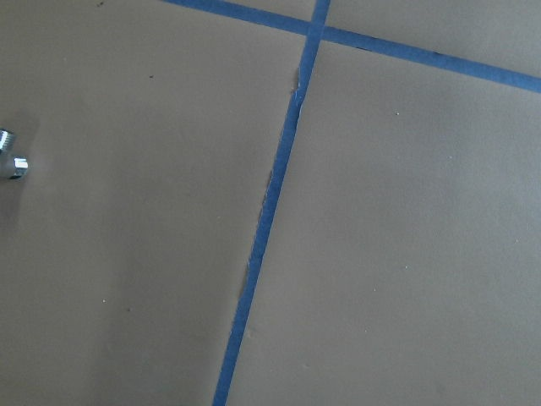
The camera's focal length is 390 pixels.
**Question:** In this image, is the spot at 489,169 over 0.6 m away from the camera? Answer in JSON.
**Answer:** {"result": false}

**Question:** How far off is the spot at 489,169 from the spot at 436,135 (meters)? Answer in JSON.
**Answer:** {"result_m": 0.046}

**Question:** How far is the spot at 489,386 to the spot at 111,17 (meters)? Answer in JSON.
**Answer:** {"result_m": 0.398}

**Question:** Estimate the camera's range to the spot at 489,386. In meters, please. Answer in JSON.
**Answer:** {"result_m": 0.296}

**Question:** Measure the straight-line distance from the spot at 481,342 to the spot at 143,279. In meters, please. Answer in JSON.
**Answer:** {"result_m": 0.262}

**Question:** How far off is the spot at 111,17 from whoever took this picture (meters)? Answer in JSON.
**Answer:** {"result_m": 0.291}

